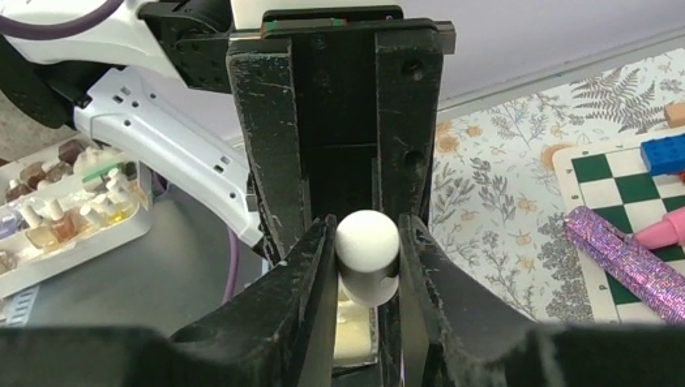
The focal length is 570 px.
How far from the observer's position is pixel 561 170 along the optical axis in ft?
2.046

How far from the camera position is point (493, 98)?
752 millimetres

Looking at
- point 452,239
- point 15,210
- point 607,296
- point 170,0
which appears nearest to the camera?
point 170,0

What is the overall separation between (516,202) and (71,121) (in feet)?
1.482

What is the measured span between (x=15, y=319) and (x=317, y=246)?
798mm

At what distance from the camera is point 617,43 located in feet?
2.560

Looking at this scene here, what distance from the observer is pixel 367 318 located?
0.190 metres

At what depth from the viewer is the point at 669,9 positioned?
2.426 feet

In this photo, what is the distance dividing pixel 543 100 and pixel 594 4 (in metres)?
0.162

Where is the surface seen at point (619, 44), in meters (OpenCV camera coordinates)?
(0.399, -0.215, 0.780)

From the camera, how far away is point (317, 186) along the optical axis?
22.2 cm

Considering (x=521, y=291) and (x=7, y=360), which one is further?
(x=521, y=291)

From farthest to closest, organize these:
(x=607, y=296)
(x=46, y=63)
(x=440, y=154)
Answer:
1. (x=440, y=154)
2. (x=607, y=296)
3. (x=46, y=63)

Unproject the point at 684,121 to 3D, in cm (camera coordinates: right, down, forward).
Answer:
(38.0, -8.0, 60.1)

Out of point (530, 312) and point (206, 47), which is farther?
point (530, 312)

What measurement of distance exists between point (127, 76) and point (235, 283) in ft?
0.935

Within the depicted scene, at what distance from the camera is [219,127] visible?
0.825 meters

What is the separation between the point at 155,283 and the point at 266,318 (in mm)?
691

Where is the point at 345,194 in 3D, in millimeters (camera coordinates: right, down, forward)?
(1, 0, 224)

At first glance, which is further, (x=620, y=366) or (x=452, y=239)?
(x=452, y=239)

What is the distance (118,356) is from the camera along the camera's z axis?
34mm

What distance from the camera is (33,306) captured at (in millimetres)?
780

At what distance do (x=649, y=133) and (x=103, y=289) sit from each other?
69.5cm
